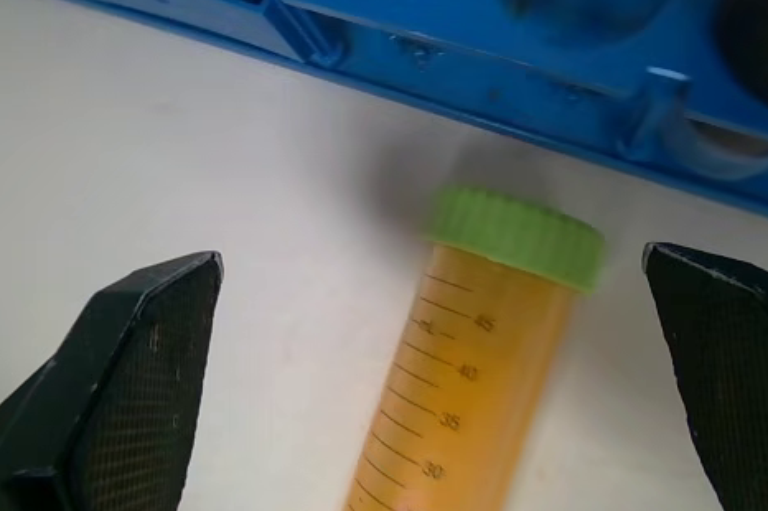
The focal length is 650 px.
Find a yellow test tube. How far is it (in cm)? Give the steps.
Position in the image: (510, 264)
Opposite edges: (382, 393), (523, 438)
Size in pixels = √((523 - 382)² + (438 - 393)²) = 148 px
Actual size ≈ 3.2 cm
Depth = focal length × actual size / size in pixels = 650 × 3.2 / 148 = 14.1 cm
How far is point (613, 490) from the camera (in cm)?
14.0
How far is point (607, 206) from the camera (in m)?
0.150
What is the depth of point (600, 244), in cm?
13.6
